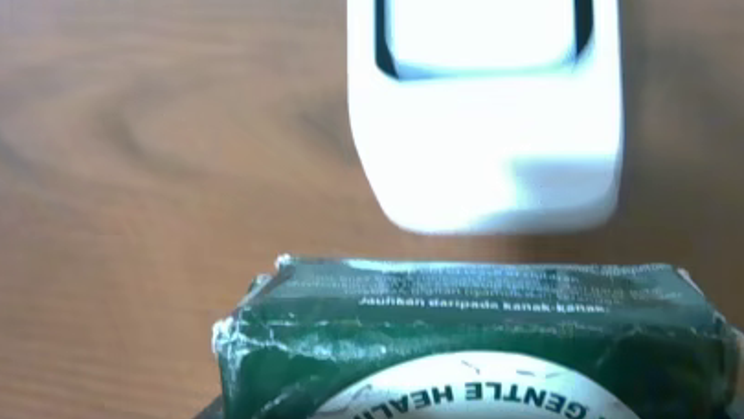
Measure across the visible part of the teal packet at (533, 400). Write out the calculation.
Actual span: about 6.0 cm
Endpoints: (225, 400), (730, 400)
Apparent span = 730 - 225 = 505 px
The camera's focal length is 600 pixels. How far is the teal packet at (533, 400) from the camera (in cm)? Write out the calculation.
Depth = focal length * actual span / apparent span = 600 * 6.0 / 505 = 7.1 cm
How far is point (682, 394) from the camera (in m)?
0.069
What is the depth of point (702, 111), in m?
0.252
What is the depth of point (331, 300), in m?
0.073
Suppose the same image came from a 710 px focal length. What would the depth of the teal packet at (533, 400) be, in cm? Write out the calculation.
Depth = focal length * actual span / apparent span = 710 * 6.0 / 505 = 8.4 cm
